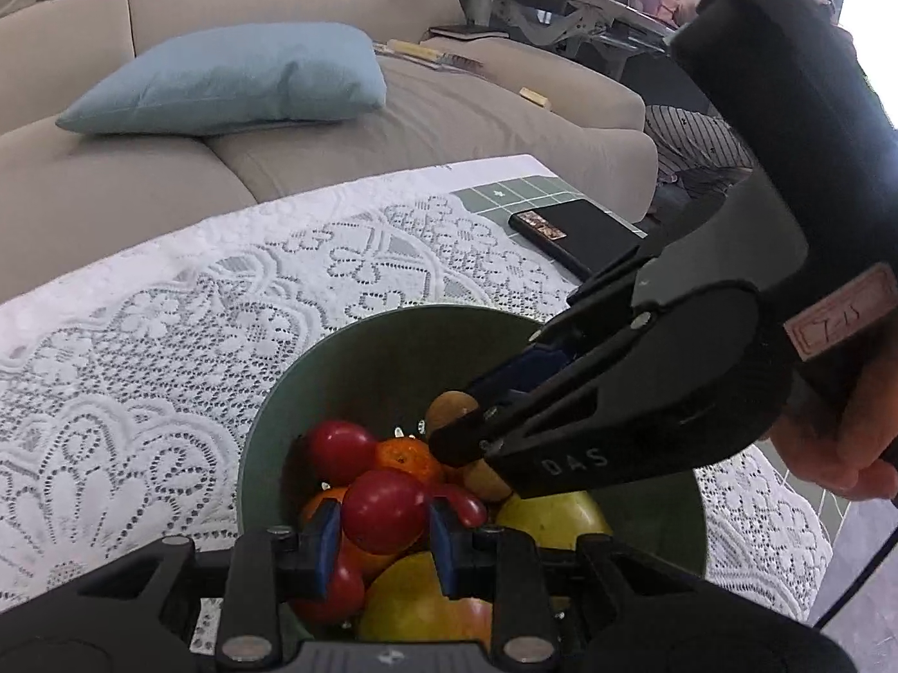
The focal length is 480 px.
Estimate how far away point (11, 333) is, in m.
0.301
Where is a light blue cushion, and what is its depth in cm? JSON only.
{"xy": [220, 80], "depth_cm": 48.9}
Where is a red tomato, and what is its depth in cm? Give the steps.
Location: (385, 504)
Opposite edges: (383, 468), (383, 554)
Span in pixels = 554 - 468 = 86 px
Real span: about 2.8 cm
Depth = focal length * real span / span in pixels = 480 * 2.8 / 86 = 15.6 cm
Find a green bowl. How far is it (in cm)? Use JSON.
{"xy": [381, 367], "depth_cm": 24.1}
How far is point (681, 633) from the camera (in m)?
0.056
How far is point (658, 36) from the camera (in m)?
1.031
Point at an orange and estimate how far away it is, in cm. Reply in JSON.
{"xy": [406, 454], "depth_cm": 22.9}
